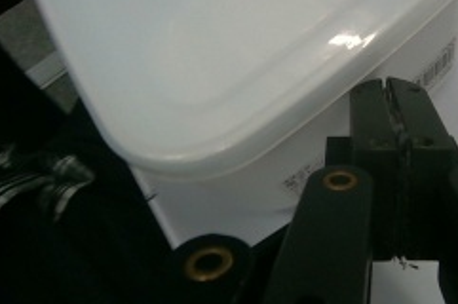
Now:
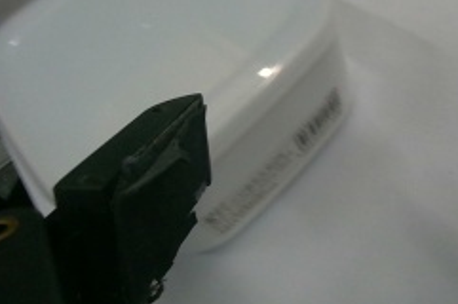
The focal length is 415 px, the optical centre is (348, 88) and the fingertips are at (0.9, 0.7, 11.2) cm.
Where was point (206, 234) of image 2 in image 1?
[282, 195]
